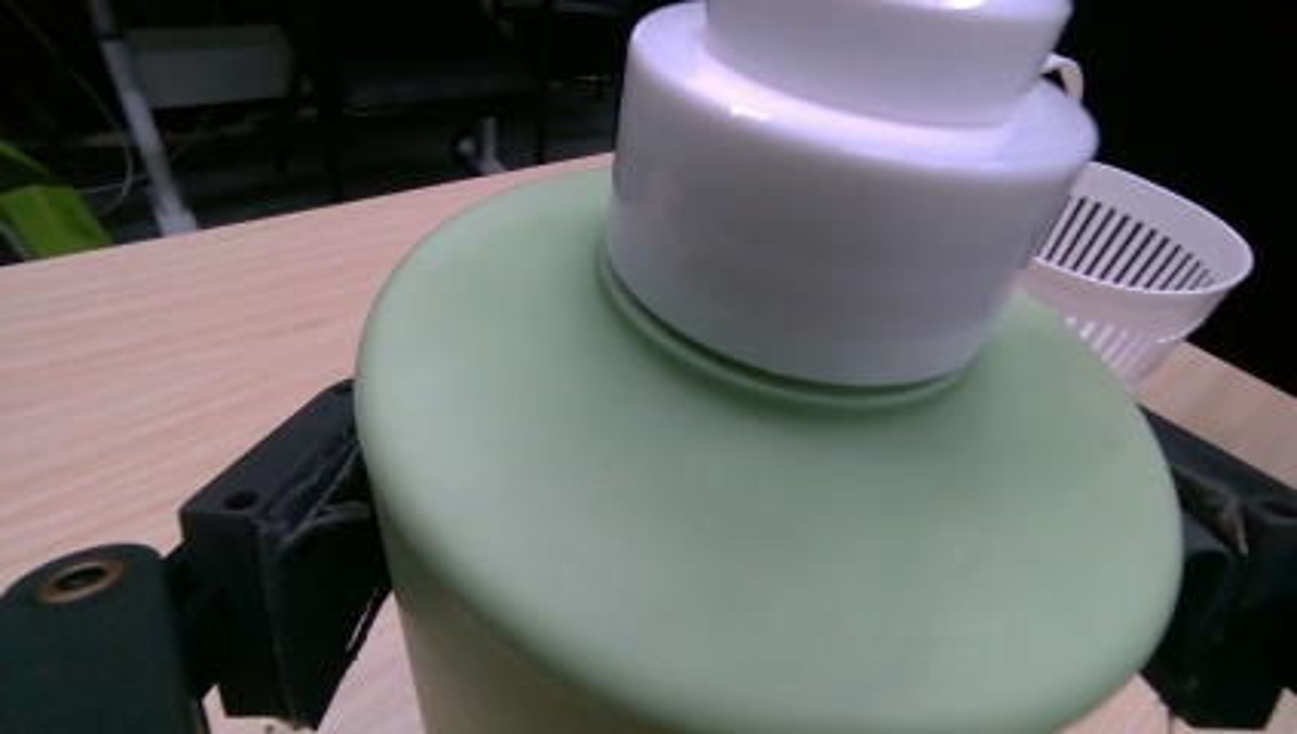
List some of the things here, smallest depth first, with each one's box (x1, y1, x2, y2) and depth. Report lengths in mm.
white plastic basket: [1022, 162, 1254, 388]; 371 mm
bright green object: [0, 141, 113, 260]; 996 mm
black chair: [278, 0, 548, 202]; 1148 mm

